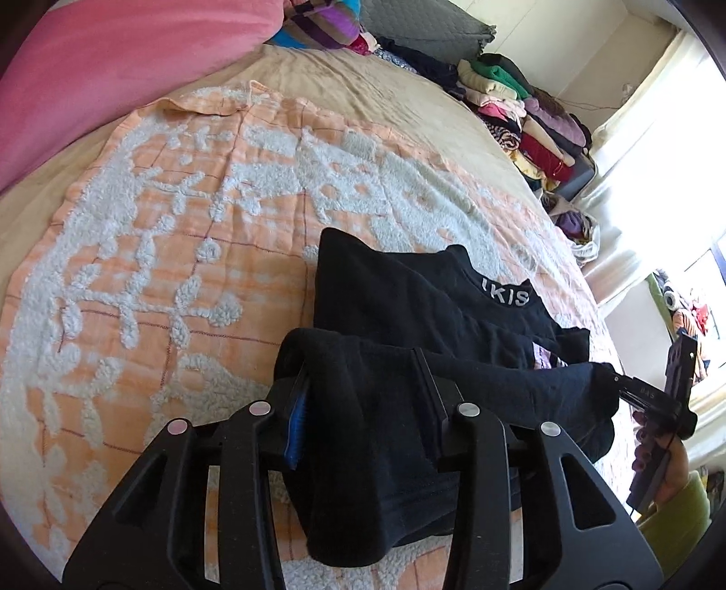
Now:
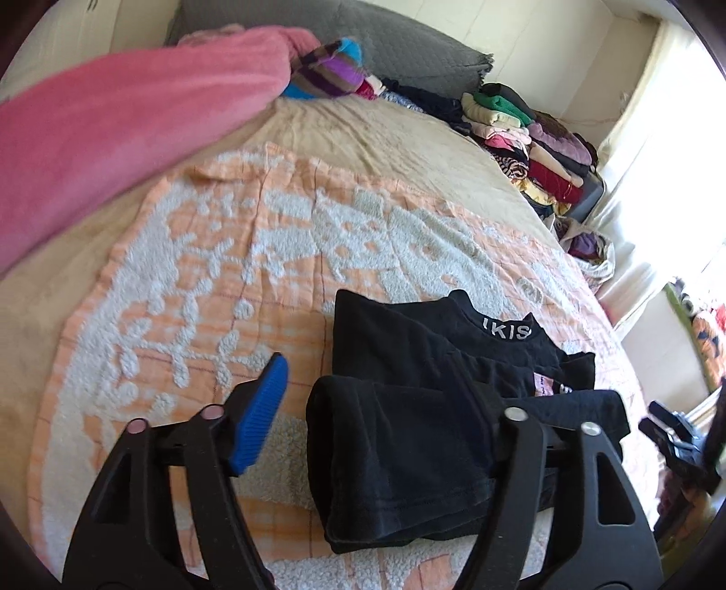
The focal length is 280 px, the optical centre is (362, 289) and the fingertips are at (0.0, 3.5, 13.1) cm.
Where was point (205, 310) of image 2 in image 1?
[163, 251]
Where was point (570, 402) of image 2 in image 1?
[570, 377]
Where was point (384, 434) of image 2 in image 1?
[373, 404]
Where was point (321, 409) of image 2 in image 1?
[292, 372]
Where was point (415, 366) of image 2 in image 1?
[413, 323]
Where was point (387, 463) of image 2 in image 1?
[383, 445]
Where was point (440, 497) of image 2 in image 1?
[446, 488]
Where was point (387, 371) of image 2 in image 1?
[380, 326]
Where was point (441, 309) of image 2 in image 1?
[438, 263]
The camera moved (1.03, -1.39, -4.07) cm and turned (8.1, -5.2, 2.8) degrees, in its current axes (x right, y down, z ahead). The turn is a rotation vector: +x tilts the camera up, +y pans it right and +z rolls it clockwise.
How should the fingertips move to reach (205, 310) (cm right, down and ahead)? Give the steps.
Match in image 1: (163, 251)
Lens distortion: too large to triangulate
Estimated depth ≈ 20.8 cm
Right of the camera ≈ -13.2 cm
Down from the camera ≈ 1.7 cm
Offset = (right, down, depth) - fingertips = (-13.2, 1.7, 20.8) - (0.0, 3.5, 13.1) = (-13.2, -1.8, 7.7) cm
Between the fingers? no
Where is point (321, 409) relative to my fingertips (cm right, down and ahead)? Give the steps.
Match in image 1: (292, 372)
Lens distortion: too large to triangulate
Estimated depth ≈ 14.9 cm
Right of the camera ≈ -2.4 cm
Down from the camera ≈ 6.9 cm
Offset = (right, down, depth) - fingertips = (-2.4, 6.9, 14.9) - (0.0, 3.5, 13.1) = (-2.4, 3.4, 1.8) cm
Between the fingers? no
